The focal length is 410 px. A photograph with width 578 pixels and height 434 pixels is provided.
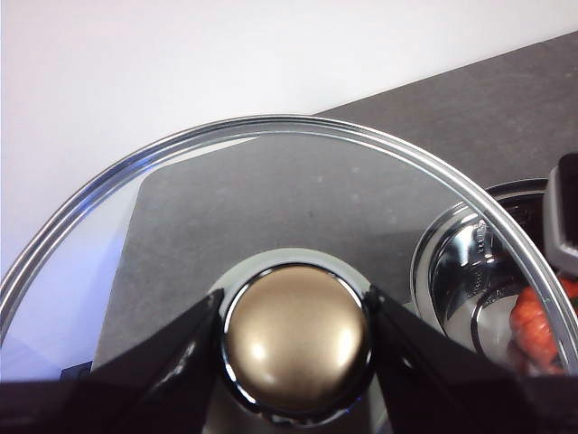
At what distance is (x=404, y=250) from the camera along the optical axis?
56.5 cm

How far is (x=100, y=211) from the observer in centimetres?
87.0

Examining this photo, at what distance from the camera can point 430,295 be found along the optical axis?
36.6 centimetres

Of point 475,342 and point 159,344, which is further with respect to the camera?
point 475,342

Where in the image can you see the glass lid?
(298,172)

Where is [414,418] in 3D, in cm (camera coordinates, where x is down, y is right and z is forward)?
(4.3, 2.6, 8.9)

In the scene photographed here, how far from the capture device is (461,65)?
0.827 m

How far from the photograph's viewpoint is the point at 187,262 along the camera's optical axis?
671 millimetres

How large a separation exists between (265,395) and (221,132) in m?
0.118

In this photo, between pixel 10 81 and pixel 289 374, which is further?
pixel 10 81

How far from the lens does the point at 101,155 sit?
820mm

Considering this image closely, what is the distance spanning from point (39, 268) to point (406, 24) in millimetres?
756

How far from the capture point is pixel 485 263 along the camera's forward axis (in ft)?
1.415

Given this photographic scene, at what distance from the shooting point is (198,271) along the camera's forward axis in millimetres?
649

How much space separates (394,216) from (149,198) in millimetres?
495

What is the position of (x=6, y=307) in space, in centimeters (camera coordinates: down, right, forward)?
(3.5, -11.4, 16.1)

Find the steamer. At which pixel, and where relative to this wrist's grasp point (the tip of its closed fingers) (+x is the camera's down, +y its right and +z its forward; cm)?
(461, 272), offset (3.0, 17.0, 29.0)

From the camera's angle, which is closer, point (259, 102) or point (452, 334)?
point (452, 334)

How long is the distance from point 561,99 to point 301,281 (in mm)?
752
